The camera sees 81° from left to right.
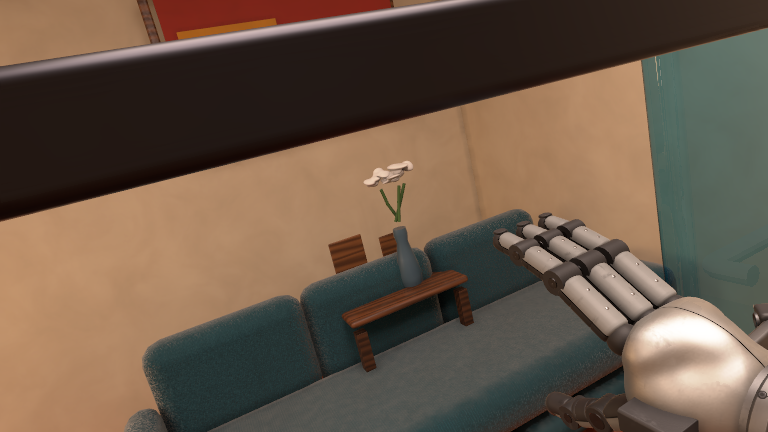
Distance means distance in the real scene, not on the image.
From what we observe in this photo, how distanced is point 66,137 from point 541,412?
194.5cm

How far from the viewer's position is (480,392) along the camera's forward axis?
1.73m

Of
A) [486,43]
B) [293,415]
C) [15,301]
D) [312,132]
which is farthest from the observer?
[15,301]

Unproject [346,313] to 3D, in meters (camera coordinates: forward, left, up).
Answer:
(2.082, 0.172, -0.447)

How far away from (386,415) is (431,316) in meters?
0.67

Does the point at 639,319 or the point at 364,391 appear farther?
the point at 364,391

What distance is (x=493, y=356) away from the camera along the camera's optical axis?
192.7 cm

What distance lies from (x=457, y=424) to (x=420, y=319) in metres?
0.68

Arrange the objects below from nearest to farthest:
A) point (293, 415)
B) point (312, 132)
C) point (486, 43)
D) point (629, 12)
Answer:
point (312, 132)
point (486, 43)
point (629, 12)
point (293, 415)

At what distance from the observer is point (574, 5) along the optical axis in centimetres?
23.8

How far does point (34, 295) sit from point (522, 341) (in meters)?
2.53

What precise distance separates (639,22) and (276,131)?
21.7cm

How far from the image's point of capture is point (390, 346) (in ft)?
7.27

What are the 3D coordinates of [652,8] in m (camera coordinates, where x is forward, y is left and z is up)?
(0.261, -0.154, 0.119)

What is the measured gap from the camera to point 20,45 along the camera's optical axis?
2.31 metres

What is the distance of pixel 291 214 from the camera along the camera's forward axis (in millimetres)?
2958

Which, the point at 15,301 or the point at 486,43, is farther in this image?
the point at 15,301

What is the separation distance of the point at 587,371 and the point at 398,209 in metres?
1.05

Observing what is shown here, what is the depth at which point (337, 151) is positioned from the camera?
3.04m

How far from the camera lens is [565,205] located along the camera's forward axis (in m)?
2.71

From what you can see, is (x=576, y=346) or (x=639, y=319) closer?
(x=639, y=319)

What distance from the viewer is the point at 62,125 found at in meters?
0.15

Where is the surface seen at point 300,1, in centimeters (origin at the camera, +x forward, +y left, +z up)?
(270.2, 49.7, 127.6)
